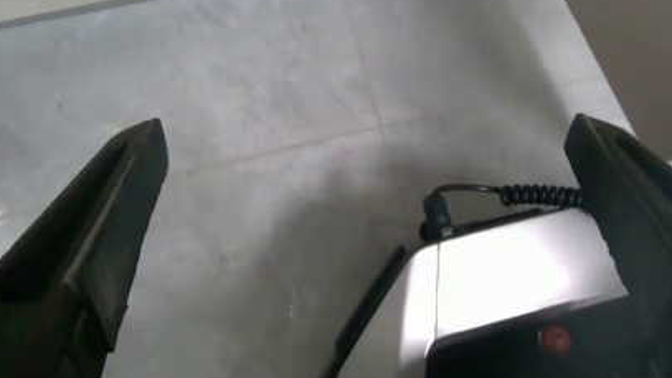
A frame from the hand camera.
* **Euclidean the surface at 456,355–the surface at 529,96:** 18 inches.
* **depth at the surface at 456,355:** 21 inches.
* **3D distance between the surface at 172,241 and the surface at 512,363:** 18 inches.
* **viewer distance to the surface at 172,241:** 29 inches.
